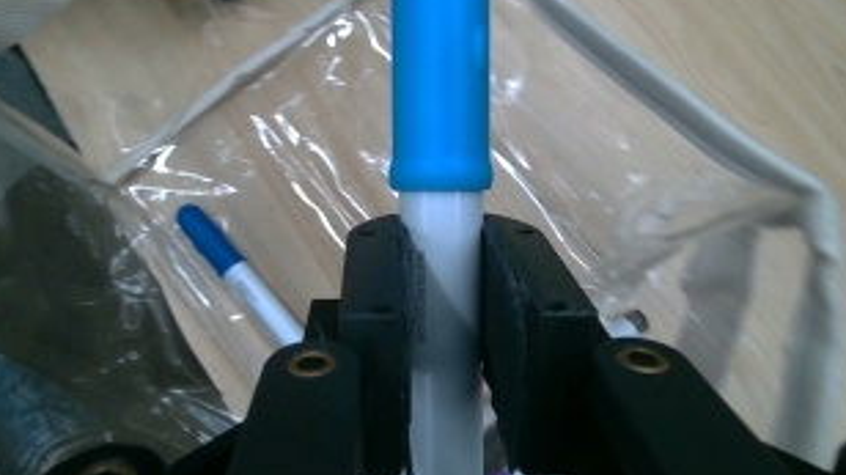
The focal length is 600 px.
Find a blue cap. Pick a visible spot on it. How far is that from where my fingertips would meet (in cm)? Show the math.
Where the fingertips would meet: pixel (436, 257), depth ≈ 11.2 cm
Blue cap: pixel (440, 20), depth ≈ 10.4 cm
Ahead = object depth - fingertip depth = 10.4 - 11.2 = -0.8 cm
Right of the fingertips ≈ 0.0 cm
Down from the fingertips ≈ -4.2 cm
Total distance = sqrt(ahead^2 + right^2 + down^2) = sqrt((-0.8)^2 + 0.0^2 + (-4.2)^2) = 4.3 cm
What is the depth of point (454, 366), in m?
0.105
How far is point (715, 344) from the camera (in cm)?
32.6
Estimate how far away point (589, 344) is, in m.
0.079
